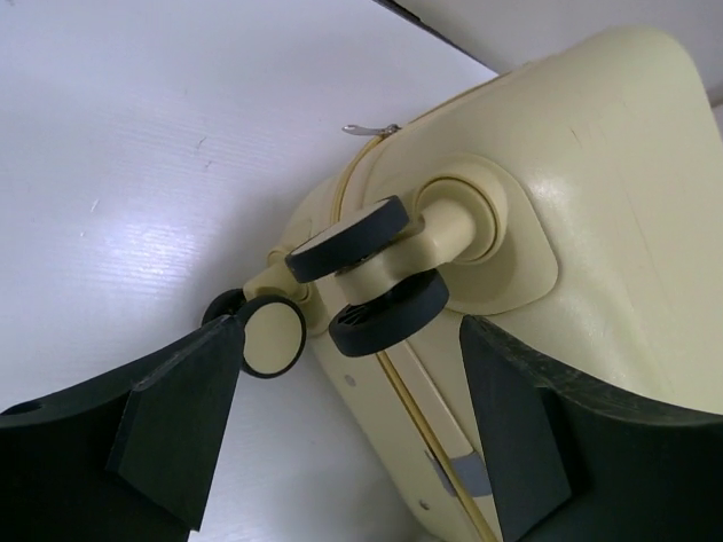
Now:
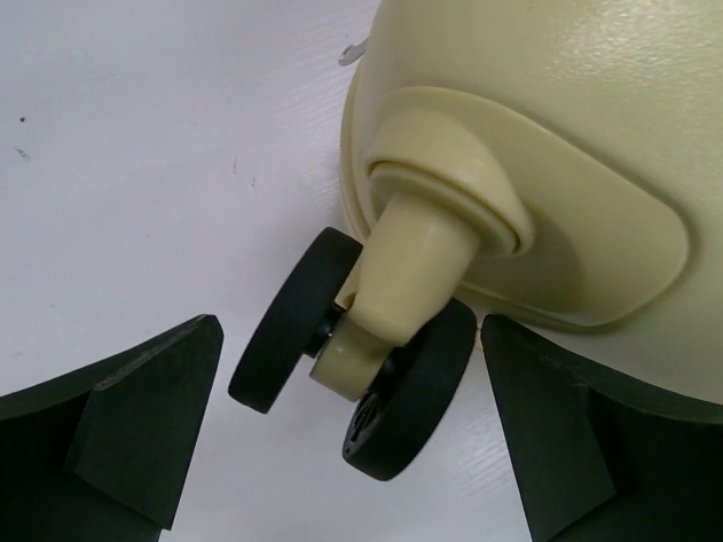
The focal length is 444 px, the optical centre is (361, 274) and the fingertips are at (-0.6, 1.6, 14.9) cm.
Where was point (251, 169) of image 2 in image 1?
[211, 153]
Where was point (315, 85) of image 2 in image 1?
[286, 134]
